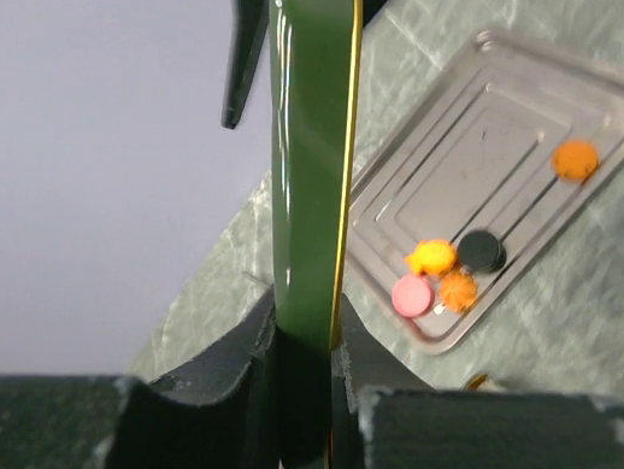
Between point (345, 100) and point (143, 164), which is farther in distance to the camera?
point (143, 164)

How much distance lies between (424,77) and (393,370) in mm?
613

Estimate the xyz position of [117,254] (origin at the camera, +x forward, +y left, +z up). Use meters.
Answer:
(0.728, 0.296, -0.031)

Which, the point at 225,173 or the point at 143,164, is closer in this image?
the point at 143,164

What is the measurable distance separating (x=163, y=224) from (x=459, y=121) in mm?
462

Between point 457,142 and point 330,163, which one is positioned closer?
point 330,163

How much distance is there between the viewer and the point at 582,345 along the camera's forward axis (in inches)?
15.88

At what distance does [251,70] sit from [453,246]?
1.394 feet

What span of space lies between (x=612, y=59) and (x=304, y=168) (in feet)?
1.714

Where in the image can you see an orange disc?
[575,159]

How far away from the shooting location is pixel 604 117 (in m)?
0.459

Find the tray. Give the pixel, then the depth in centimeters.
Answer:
(623, 95), 45.4 centimeters

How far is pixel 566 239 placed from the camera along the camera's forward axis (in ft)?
1.453

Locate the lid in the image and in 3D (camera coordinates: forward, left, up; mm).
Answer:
[311,168], at (92, 0, 13)

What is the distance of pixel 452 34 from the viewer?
2.060ft

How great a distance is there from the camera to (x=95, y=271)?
28.51 inches

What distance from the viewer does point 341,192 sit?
93mm

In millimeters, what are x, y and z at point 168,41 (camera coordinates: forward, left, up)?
(603, 181, 243)

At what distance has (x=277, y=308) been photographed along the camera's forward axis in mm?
103

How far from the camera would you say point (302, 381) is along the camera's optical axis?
0.104m
